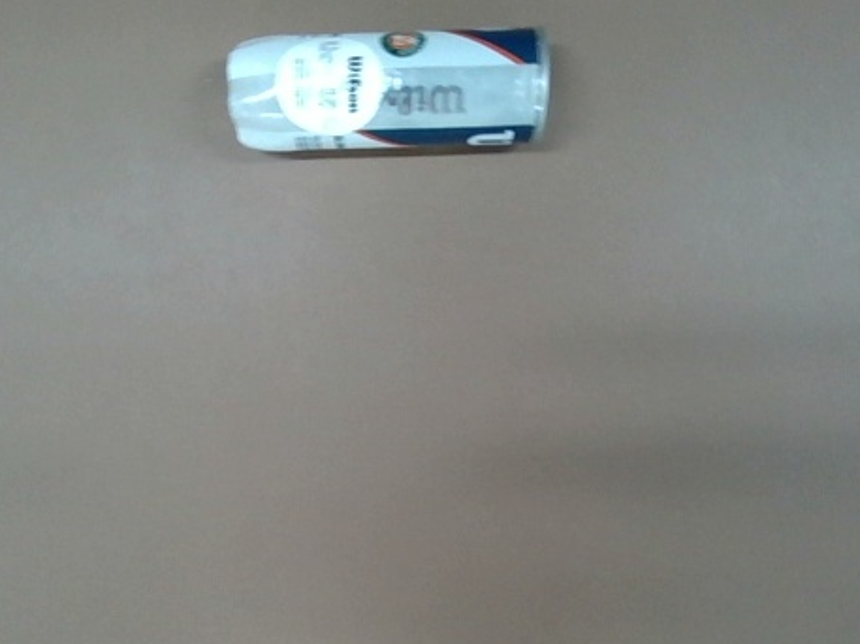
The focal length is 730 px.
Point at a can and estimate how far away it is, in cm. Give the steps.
Location: (398, 89)
Endpoints: (229, 93), (548, 87)
Apparent size = √((548 − 229)² + (93 − 87)²) = 319 px
Actual size ≈ 21.0 cm
Distance from the camera = focal length × actual size / apparent size = 730 × 21.0 / 319 = 48.1 cm
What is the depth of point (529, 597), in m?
0.61
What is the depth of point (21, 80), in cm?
55.0
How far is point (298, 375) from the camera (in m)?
0.58
